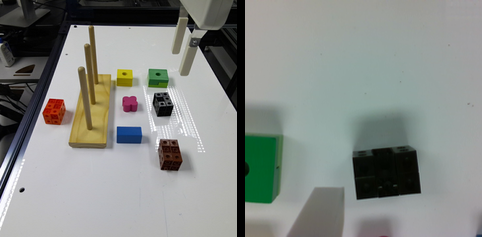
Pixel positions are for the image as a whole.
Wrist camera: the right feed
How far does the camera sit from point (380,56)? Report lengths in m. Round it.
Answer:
0.30
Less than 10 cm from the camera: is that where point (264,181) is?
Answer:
no
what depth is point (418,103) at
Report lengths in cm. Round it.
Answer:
30
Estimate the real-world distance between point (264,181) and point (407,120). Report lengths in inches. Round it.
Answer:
6
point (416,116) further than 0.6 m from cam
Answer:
no
